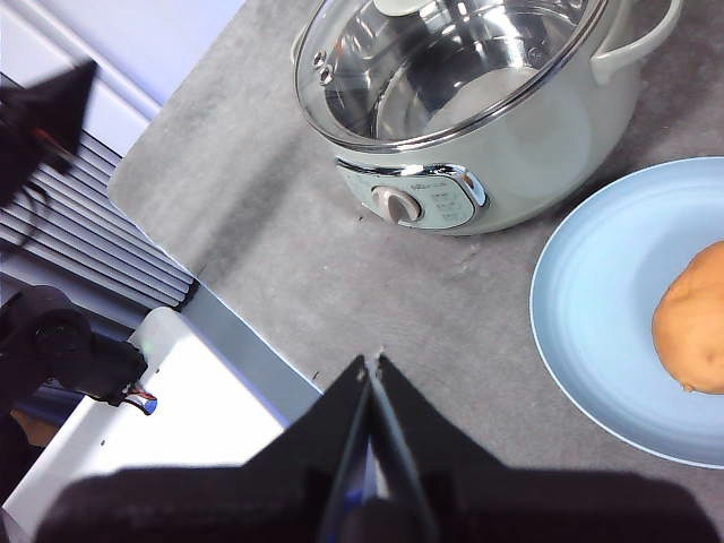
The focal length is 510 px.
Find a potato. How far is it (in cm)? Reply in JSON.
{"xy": [692, 322], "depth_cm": 27.7}
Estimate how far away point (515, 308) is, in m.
0.39
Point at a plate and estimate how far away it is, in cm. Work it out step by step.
Location: (600, 328)
Edge pixels: (626, 175), (626, 442)
Apparent size = 442 - 175 = 267 px
Real size ≈ 18.3 cm
Distance from the camera = focal length × real size / apparent size = 510 × 18.3 / 267 = 35.0 cm
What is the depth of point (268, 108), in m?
0.66
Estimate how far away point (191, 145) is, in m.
0.71
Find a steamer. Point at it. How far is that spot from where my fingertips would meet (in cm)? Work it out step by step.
Where the fingertips would meet: pixel (370, 368), depth ≈ 13.4 cm
Steamer: pixel (532, 148), depth ≈ 32.9 cm
Ahead = object depth - fingertip depth = 32.9 - 13.4 = 19.5 cm
Right of the fingertips ≈ 10.4 cm
Down from the fingertips ≈ -10.4 cm
Straight-line distance = √(ahead² + right² + down²) = √(19.5² + 10.4² + (-10.4)²) = 24.4 cm
